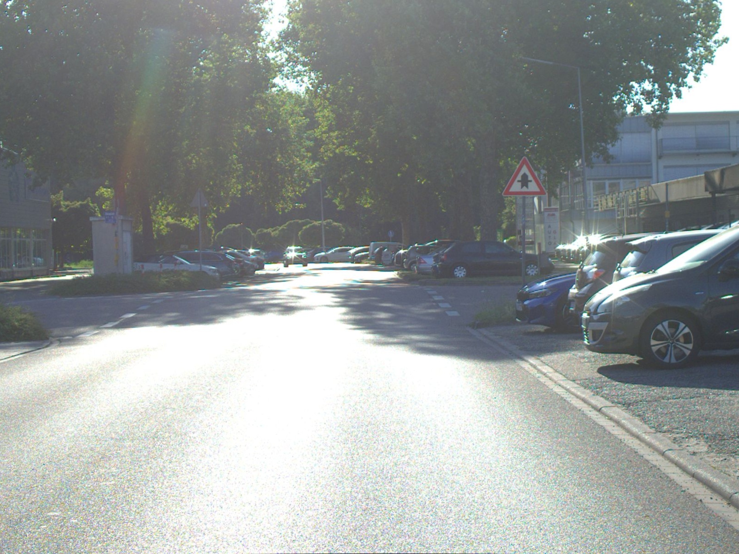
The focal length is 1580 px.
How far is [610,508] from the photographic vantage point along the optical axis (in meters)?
9.51

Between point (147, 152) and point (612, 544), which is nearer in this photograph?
point (612, 544)

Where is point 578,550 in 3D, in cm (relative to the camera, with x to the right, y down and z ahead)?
(109, 141, 824)

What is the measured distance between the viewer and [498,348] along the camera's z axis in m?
23.6

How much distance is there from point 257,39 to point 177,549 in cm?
6849

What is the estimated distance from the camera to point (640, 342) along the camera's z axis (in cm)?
1754

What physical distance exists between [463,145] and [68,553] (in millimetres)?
54277

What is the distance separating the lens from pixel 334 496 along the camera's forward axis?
979 cm

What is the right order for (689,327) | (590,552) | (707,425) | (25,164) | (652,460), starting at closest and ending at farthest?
(590,552), (652,460), (707,425), (689,327), (25,164)

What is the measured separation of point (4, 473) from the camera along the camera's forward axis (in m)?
11.2

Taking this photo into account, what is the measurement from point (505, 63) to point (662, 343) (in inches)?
1784

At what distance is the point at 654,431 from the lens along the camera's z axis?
12888mm

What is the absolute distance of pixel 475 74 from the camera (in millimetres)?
60153

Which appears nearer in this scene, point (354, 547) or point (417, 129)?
point (354, 547)

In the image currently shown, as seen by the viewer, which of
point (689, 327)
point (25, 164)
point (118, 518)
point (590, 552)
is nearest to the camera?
point (590, 552)

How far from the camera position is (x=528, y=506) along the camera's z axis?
9.45m

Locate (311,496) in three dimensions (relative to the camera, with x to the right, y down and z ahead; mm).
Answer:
(-359, 1366, 9900)

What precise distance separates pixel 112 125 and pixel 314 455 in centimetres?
5674

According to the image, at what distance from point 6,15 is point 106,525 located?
58824 millimetres

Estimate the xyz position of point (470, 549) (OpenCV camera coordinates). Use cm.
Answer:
(52, 140, 819)

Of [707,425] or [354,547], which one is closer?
[354,547]

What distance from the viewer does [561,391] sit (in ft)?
55.1

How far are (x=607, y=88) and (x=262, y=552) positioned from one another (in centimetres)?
5834
